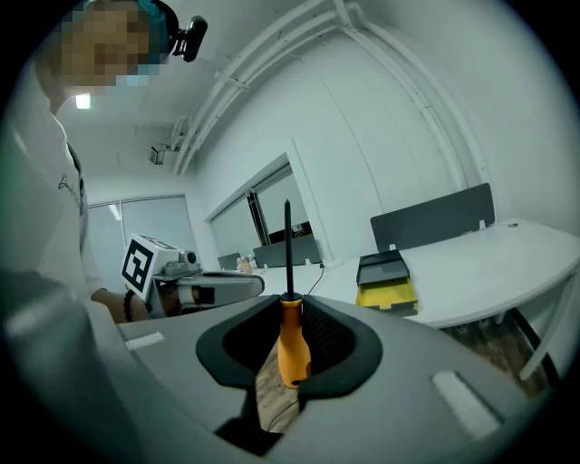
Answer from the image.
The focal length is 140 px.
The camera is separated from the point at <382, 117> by 68.1 cm.
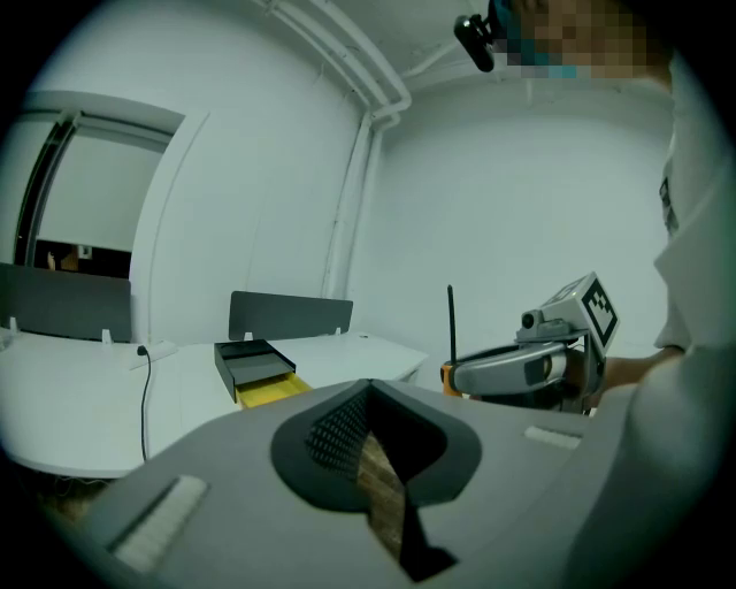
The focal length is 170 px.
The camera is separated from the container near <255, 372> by 43.7 cm.
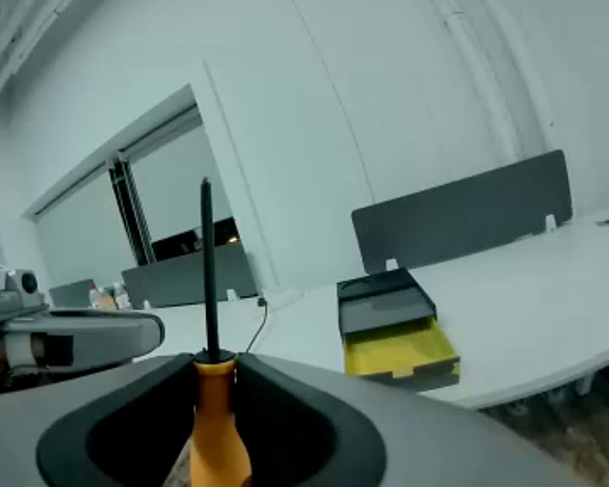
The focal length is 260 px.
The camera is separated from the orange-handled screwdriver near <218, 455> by 10.5 cm.
